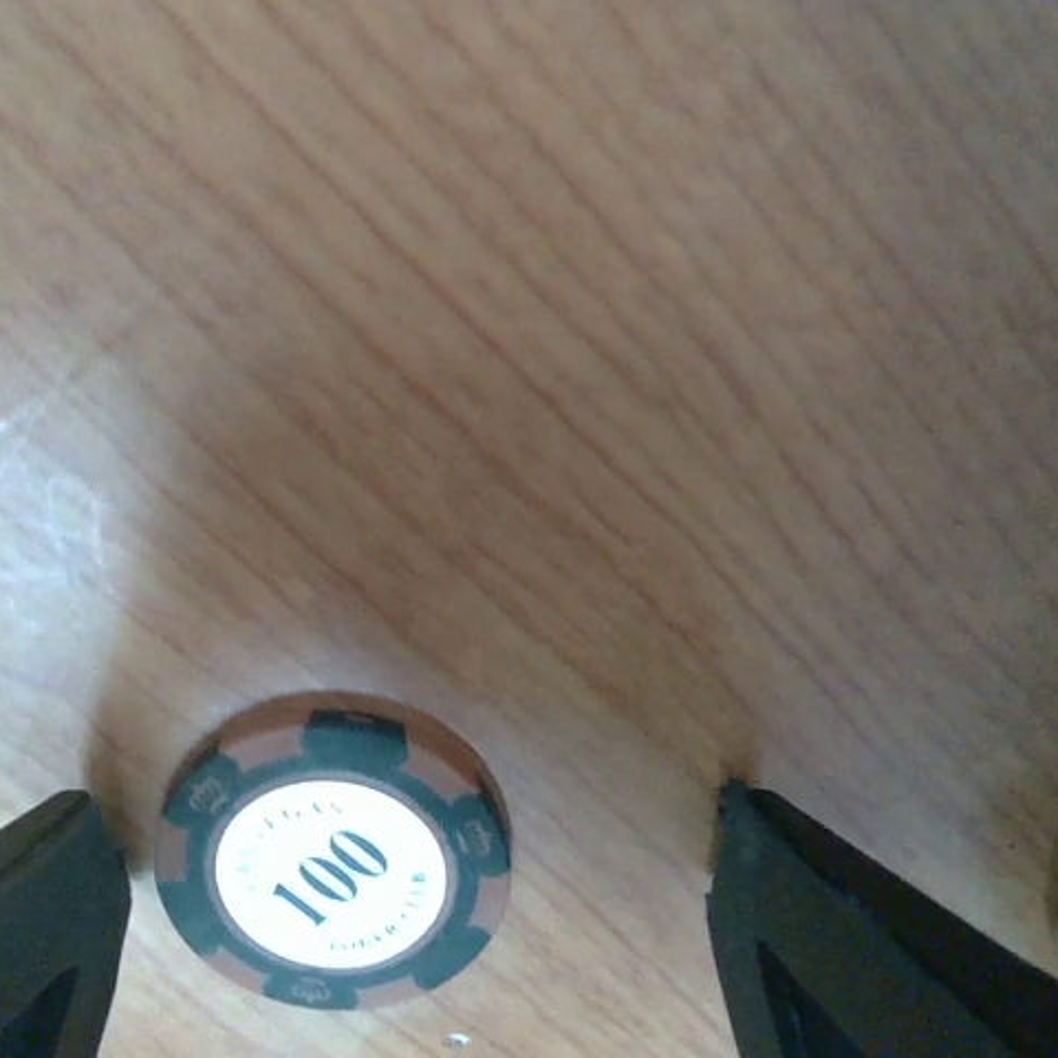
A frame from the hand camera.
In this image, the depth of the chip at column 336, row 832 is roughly 4 inches.
